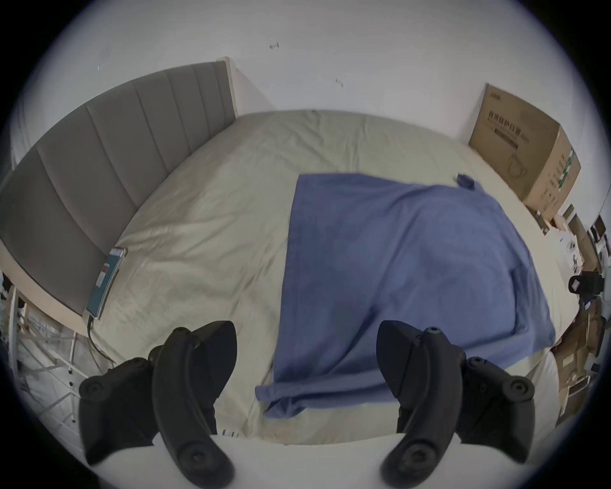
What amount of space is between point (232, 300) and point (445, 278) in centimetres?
31.3

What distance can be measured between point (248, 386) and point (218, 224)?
0.256 m

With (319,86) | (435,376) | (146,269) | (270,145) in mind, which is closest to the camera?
(435,376)

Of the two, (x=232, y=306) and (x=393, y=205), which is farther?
(x=393, y=205)

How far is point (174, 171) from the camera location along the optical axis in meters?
0.452

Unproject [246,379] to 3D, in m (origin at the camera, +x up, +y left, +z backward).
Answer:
(-0.148, 0.065, -0.158)

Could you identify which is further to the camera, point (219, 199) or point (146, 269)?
point (219, 199)

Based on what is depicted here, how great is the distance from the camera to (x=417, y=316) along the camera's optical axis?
19.6cm

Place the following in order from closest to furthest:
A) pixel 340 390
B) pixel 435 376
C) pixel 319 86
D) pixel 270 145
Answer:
pixel 435 376 → pixel 340 390 → pixel 270 145 → pixel 319 86

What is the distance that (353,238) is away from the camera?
27.2 cm

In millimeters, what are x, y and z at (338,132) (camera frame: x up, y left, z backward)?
(402, -115, -558)

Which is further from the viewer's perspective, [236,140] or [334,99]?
[334,99]

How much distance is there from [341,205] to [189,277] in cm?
28.0

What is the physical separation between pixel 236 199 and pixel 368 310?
11.91 inches

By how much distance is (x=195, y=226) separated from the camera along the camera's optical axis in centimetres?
29.4

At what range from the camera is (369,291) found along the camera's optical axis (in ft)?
0.719

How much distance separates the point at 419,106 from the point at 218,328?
4.071 ft

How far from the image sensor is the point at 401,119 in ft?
2.572

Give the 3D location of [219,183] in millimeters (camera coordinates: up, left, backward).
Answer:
(145, 202, -376)

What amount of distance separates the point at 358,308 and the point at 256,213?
225mm

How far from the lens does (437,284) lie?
22.2cm

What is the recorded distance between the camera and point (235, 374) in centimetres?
15.9

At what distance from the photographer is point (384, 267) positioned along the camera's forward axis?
24.1 cm
